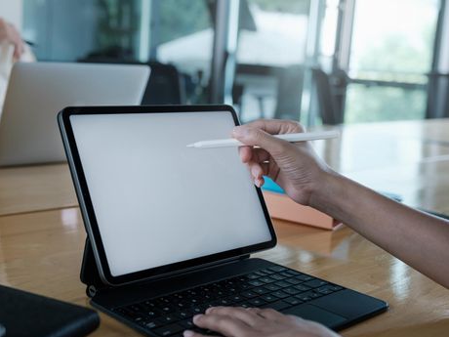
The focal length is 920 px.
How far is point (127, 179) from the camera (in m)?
0.963
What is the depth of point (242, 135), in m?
0.983
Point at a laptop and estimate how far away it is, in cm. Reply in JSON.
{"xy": [47, 100], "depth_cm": 153.4}
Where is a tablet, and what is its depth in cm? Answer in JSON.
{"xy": [162, 189], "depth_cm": 98.7}
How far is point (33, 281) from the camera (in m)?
0.989
